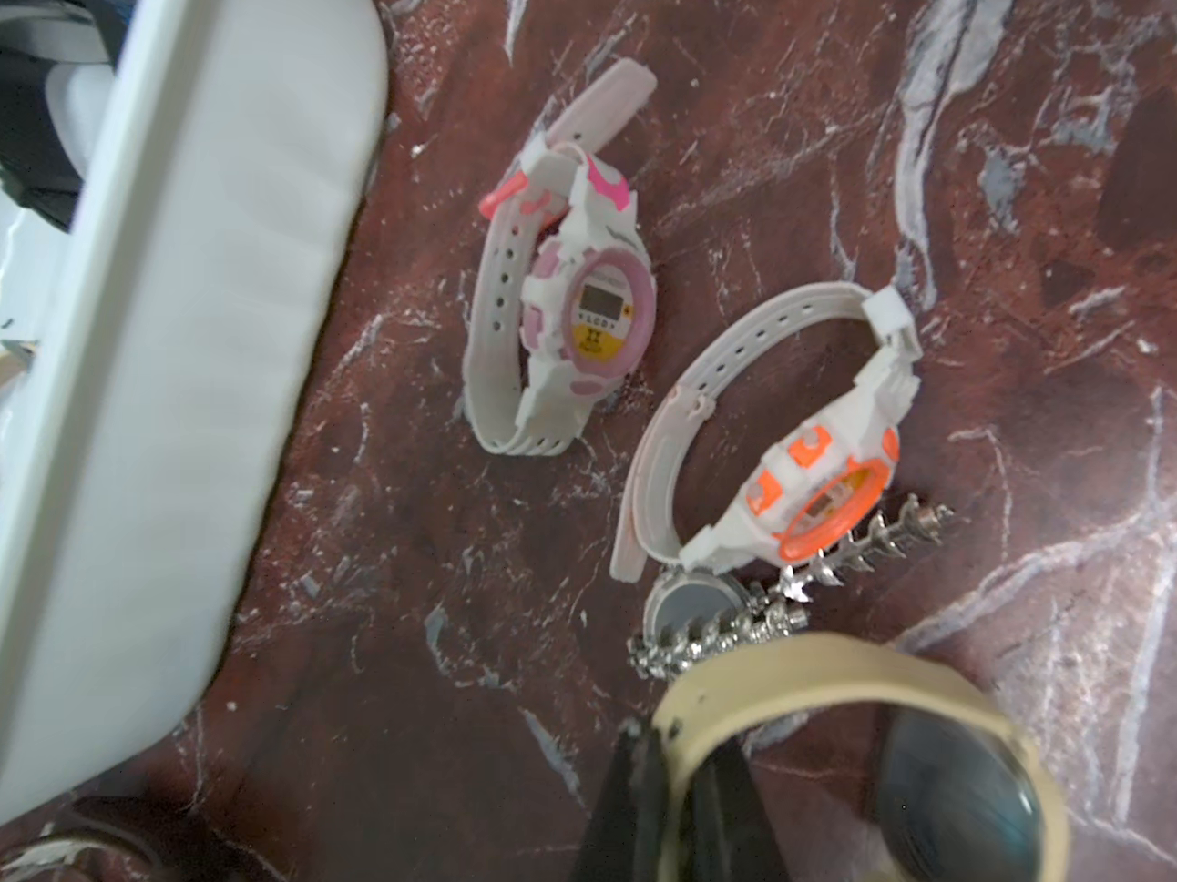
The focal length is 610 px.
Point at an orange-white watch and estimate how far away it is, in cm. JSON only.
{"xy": [818, 481], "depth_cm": 10.2}
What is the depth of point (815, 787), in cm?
12.9
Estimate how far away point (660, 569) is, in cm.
14.3
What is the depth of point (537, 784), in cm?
14.8
